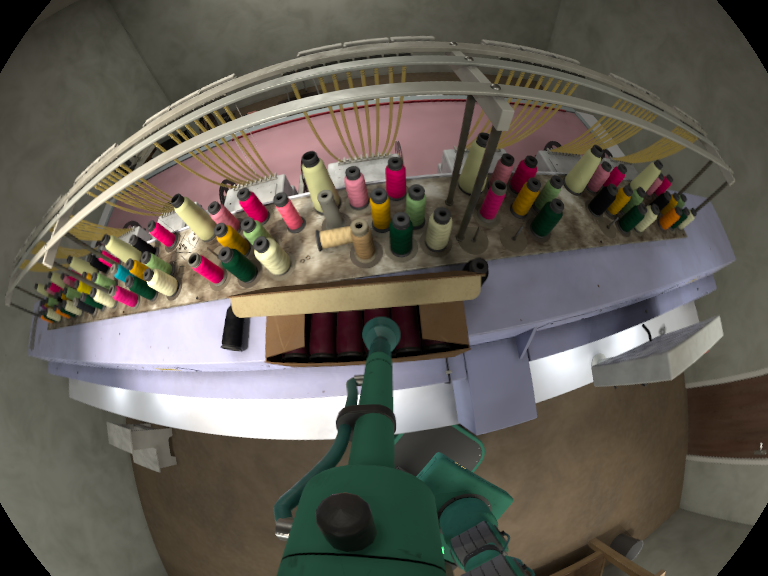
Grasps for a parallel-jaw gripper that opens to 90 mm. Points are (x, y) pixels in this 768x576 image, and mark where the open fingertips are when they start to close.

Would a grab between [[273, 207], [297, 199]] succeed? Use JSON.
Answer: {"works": true}

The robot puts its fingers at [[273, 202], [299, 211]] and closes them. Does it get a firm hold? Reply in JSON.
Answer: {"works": false, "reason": "blocked"}

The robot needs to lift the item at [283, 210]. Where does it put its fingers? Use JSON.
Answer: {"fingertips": [[269, 210], [302, 203]]}

